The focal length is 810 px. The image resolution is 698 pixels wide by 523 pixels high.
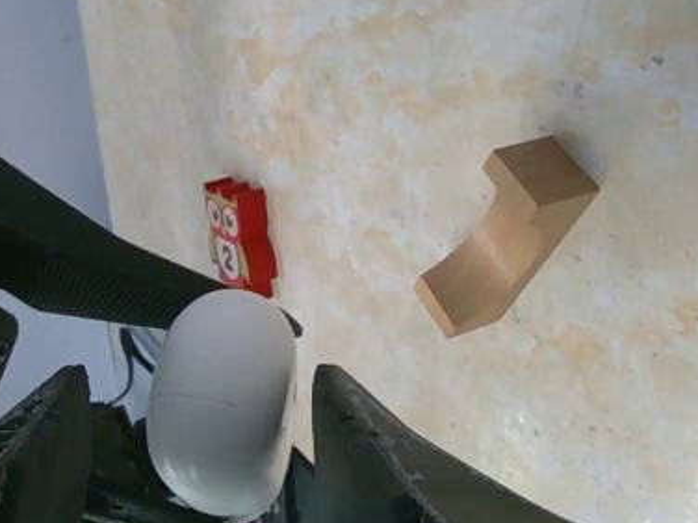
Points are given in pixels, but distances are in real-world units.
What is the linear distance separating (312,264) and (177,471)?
0.295 m

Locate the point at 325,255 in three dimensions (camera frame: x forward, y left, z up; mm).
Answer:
(418, 13, 3)

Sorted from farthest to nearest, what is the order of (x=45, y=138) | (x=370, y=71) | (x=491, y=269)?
(x=45, y=138), (x=370, y=71), (x=491, y=269)

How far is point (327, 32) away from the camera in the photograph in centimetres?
36.2

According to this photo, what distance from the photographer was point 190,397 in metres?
0.139

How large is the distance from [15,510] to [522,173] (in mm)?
202

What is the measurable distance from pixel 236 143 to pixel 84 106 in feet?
1.152

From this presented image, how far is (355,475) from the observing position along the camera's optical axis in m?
0.100

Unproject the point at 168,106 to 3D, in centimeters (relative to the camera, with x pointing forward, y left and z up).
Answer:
(55.0, 12.7, 10.8)

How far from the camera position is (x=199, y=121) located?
51.0 centimetres

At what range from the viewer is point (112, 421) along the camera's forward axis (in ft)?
0.502

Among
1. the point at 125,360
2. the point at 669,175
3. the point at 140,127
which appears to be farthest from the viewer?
the point at 125,360

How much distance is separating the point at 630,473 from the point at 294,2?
246 mm

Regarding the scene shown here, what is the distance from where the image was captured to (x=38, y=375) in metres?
0.832

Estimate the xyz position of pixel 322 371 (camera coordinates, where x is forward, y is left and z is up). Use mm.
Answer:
(145, 5, -20)

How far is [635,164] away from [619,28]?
0.127ft

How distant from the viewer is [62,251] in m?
0.154

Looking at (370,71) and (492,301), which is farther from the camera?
(370,71)

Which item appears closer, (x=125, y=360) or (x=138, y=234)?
(x=138, y=234)

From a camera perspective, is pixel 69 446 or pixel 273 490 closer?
pixel 69 446

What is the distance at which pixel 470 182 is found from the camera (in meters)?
0.310

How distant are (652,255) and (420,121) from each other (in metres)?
0.108

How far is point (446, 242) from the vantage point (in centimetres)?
33.1
